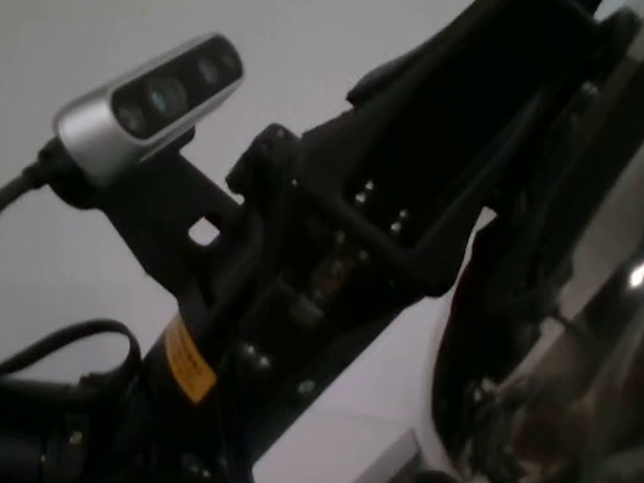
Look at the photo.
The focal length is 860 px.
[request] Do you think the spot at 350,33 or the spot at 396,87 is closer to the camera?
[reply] the spot at 396,87
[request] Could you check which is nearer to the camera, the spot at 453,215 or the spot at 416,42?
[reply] the spot at 453,215
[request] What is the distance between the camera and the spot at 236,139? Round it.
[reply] ~36 inches
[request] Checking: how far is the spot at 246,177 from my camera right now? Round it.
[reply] ~10 inches
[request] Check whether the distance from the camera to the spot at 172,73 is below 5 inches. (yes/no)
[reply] no
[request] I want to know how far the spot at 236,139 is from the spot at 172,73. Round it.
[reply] ~26 inches
